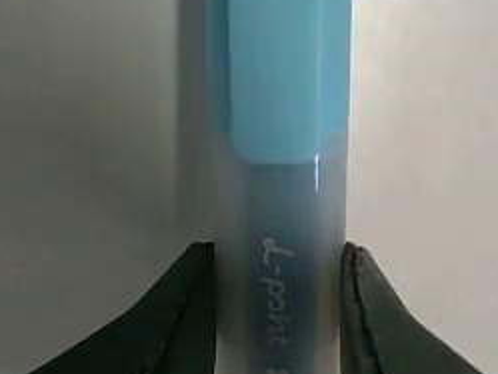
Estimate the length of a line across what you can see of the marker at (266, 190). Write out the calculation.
Physical span ≈ 2.4 cm
Edges: (219, 190), (345, 190)
Span in pixels = 345 − 219 = 126 px
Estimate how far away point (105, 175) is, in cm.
14.4
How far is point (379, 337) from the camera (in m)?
0.097
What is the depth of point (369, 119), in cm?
15.2
